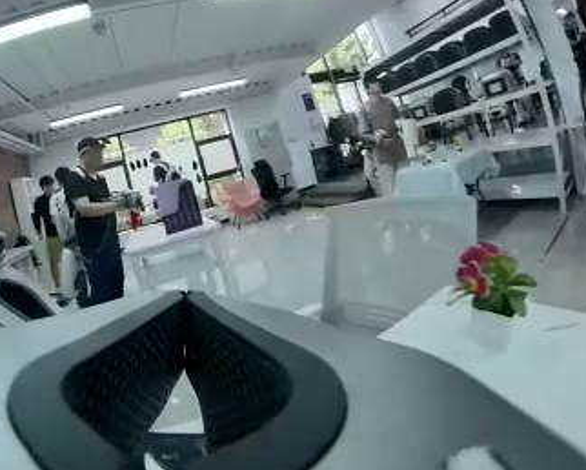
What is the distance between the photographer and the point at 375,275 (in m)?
0.879

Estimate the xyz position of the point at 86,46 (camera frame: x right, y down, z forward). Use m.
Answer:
(-2.143, -2.011, 1.932)

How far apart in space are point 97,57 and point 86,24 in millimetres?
747

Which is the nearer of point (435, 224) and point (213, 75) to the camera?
point (435, 224)

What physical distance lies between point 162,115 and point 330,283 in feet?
14.676

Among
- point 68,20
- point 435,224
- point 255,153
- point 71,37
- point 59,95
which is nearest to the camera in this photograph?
point 435,224

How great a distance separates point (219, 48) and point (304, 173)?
110.13 inches

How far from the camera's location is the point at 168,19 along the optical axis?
85.01 inches

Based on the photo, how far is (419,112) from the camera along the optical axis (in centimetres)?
313.2

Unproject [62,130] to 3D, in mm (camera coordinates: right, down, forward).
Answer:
(-4050, -1733, 3515)

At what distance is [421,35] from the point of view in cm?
251.6

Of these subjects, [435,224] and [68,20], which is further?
[68,20]

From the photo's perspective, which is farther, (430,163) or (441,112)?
(441,112)

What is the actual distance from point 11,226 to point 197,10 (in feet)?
14.355

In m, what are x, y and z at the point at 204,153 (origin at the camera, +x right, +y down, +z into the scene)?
(-1.503, -1.401, 4.541)

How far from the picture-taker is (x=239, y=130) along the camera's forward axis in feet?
15.395

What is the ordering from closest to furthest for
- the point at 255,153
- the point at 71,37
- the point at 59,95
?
the point at 71,37 < the point at 59,95 < the point at 255,153

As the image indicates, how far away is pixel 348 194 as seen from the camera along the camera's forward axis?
16.043 feet

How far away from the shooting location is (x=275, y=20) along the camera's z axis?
3.088 metres

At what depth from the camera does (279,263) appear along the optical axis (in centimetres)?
319.9

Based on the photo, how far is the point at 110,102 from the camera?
11.124ft

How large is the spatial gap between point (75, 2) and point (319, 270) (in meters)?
3.072

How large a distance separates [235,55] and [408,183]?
3227 millimetres
